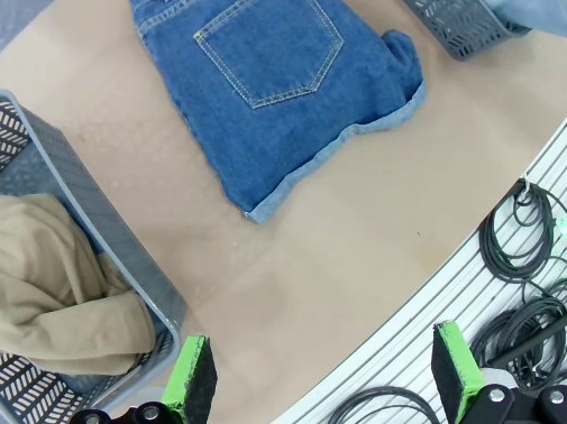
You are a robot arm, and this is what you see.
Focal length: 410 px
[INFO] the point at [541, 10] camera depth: 327 mm
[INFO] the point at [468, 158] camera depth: 483 mm
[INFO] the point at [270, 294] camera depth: 461 mm
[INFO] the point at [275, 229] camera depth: 461 mm
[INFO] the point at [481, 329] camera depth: 641 mm
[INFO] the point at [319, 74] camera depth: 408 mm
